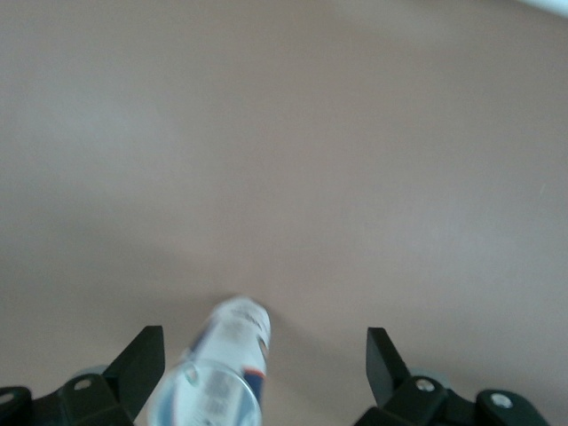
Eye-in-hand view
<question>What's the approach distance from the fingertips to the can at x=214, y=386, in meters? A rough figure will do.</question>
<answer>The can at x=214, y=386: 0.07 m.</answer>
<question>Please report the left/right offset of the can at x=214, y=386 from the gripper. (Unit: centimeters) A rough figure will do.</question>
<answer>Estimate: 4 cm left.</answer>
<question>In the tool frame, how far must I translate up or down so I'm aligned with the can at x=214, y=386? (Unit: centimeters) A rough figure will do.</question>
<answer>It's 6 cm down in the gripper's frame.</answer>
